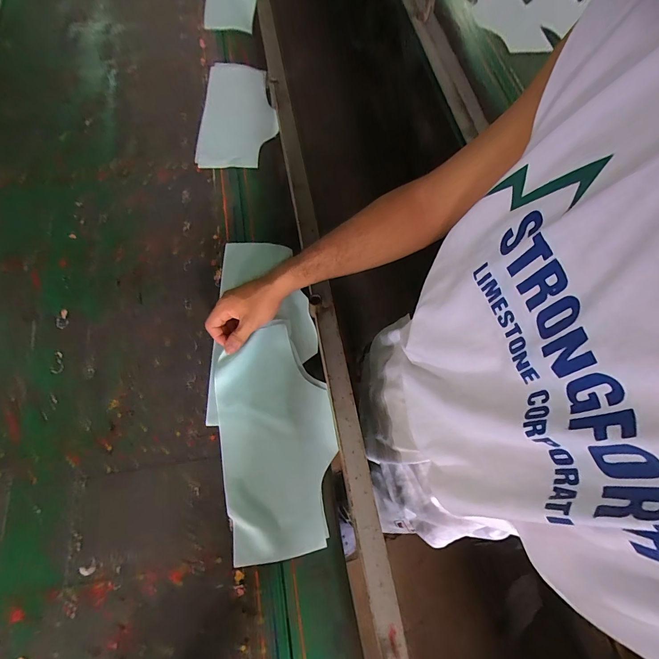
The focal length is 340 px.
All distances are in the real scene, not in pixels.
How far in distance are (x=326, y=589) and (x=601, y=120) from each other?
0.530m

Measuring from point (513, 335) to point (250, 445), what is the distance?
1.242 feet

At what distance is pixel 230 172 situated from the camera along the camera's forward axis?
2.267ft

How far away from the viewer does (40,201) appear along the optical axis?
64.2 cm

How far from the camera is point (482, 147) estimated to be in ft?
1.077

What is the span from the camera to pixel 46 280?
583 mm

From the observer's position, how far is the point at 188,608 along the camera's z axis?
0.418 meters

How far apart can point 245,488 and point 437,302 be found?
1.166 feet

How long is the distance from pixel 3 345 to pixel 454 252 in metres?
0.666

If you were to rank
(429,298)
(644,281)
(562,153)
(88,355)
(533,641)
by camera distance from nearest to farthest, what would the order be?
1. (644,281)
2. (562,153)
3. (429,298)
4. (88,355)
5. (533,641)

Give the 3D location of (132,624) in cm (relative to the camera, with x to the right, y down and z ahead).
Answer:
(-23.5, 35.1, 40.9)

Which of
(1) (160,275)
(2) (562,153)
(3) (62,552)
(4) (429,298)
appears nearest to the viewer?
(2) (562,153)

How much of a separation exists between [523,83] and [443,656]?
1.635 meters

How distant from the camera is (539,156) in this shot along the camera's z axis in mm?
235

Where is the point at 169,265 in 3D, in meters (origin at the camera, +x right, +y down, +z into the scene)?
(-0.277, -0.110, 0.594)

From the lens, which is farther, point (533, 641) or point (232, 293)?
point (533, 641)

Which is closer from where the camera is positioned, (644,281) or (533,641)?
(644,281)

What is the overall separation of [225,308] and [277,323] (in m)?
0.092

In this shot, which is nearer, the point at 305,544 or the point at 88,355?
the point at 305,544

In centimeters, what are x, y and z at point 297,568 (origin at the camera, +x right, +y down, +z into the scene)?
(-4.1, 30.3, 43.7)

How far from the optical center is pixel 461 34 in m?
0.879

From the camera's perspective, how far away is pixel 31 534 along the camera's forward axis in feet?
1.439

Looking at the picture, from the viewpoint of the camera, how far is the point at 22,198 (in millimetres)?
640
